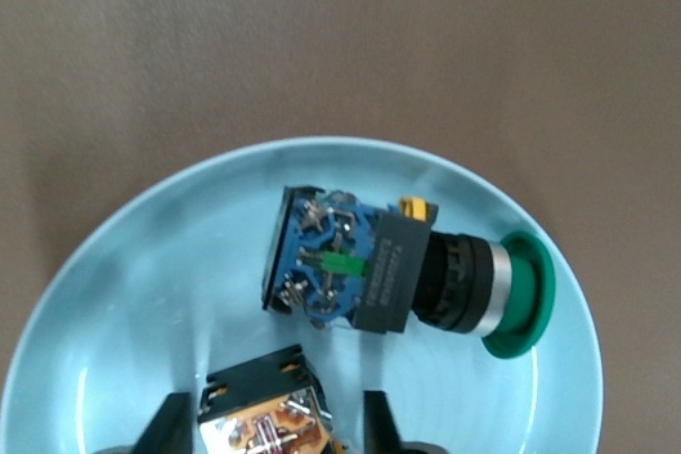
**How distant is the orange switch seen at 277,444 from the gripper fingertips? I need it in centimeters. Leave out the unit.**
3.1

